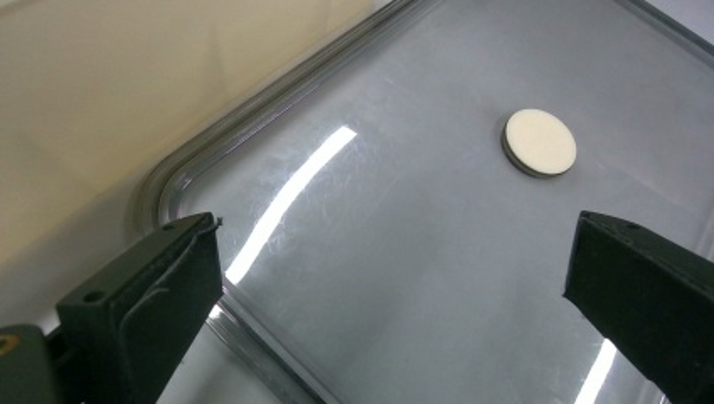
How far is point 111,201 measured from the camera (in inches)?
5.04

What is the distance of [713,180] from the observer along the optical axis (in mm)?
187

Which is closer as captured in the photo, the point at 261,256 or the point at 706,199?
the point at 261,256

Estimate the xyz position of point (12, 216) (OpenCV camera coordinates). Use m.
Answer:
(-0.097, 0.004, 0.102)

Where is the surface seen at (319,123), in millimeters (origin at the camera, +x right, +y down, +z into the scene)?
(-17, -34, 157)

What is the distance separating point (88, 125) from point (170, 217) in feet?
0.13

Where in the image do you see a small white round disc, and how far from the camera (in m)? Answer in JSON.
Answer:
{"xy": [539, 142], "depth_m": 0.170}

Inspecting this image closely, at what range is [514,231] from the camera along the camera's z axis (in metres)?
0.15

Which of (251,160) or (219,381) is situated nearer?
(219,381)

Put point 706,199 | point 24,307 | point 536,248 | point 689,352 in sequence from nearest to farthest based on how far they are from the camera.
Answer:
1. point 689,352
2. point 24,307
3. point 536,248
4. point 706,199

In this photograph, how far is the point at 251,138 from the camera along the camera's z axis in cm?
14.9

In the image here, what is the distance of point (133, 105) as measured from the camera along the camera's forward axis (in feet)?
0.36

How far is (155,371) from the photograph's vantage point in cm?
6.6

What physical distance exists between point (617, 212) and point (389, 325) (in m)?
0.12

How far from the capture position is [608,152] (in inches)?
7.15

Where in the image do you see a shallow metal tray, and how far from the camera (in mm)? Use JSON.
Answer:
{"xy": [404, 93], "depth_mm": 172}

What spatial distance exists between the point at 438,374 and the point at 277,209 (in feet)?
0.27

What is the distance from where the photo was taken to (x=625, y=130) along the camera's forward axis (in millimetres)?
189

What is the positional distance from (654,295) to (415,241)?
89mm
